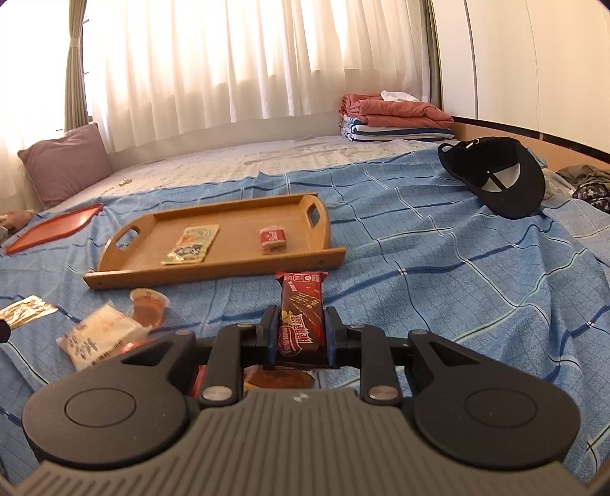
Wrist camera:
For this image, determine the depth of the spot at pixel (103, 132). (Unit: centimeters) 147.4 centimeters
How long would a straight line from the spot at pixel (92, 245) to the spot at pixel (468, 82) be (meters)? 1.571 meters
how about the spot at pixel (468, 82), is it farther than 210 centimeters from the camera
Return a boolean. false
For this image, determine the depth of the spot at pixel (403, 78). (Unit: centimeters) 151.7 centimeters
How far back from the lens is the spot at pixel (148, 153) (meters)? 1.592 meters
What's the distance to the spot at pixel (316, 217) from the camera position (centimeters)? 48.3 centimeters
